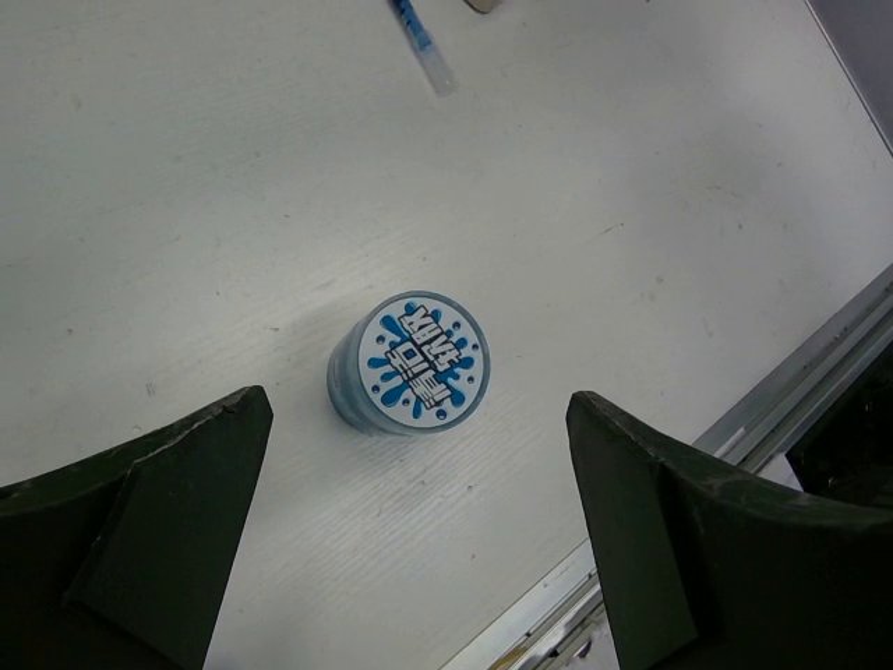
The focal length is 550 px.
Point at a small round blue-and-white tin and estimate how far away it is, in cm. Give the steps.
Position in the image: (410, 369)
Edges: (408, 293), (408, 433)
Apparent size = 433 - 293 = 140 px
Real size ≈ 6.1 cm
Distance = focal length · real size / apparent size = 550 · 6.1 / 140 = 24.0 cm
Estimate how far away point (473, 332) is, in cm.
25.3
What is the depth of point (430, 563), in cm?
29.8
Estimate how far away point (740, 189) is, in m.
0.436
